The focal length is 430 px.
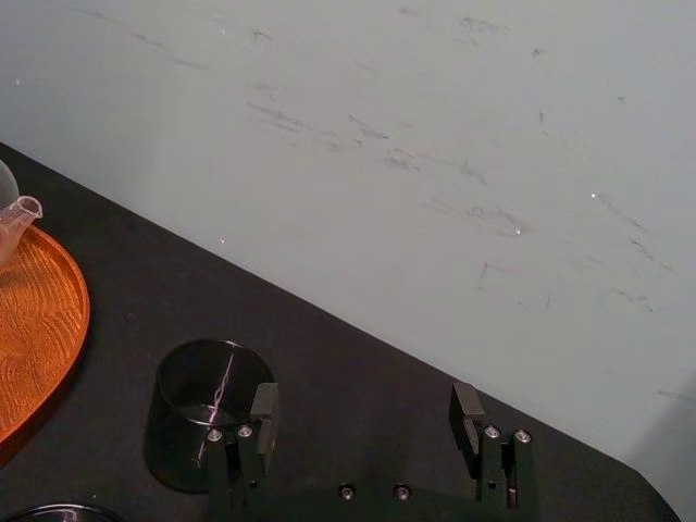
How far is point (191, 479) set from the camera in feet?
0.761

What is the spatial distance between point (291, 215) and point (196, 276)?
11.1 cm

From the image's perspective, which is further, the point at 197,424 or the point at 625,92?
the point at 625,92

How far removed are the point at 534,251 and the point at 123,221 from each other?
0.415 metres

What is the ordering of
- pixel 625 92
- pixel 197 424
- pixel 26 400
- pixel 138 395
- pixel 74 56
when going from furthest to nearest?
pixel 74 56
pixel 625 92
pixel 138 395
pixel 26 400
pixel 197 424

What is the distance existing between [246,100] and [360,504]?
0.379 metres

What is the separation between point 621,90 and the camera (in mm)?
317

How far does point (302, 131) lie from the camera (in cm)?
40.1

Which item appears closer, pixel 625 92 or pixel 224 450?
pixel 224 450

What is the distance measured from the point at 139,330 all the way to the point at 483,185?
306mm

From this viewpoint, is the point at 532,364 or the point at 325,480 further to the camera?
the point at 532,364

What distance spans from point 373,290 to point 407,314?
0.137 feet

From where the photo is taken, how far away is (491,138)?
0.355 metres

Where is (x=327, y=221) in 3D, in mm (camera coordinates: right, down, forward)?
(-22, -46, 425)

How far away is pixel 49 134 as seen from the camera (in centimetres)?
48.9

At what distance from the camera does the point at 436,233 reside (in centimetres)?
39.7

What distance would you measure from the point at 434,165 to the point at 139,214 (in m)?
0.330

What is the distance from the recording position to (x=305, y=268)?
0.451m

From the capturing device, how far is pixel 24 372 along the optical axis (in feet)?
0.854

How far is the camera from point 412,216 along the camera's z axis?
39.9 centimetres

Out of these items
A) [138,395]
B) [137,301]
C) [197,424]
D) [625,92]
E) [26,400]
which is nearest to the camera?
[197,424]

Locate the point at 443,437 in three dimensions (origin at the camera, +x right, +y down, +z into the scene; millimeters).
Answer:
(76, 140, 350)

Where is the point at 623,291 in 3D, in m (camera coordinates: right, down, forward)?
(0.236, 0.021, 0.367)
